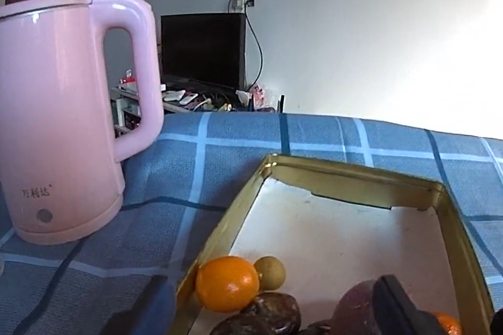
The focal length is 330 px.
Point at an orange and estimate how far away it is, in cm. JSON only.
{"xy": [226, 283], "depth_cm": 19.3}
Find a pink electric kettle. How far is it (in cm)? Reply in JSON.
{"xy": [65, 127], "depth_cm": 24.6}
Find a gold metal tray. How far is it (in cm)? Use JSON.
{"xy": [453, 230], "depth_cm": 27.6}
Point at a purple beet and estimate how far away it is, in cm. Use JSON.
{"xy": [359, 328], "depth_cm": 14.6}
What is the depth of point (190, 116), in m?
0.434
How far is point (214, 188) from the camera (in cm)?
36.6
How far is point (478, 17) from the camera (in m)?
0.989
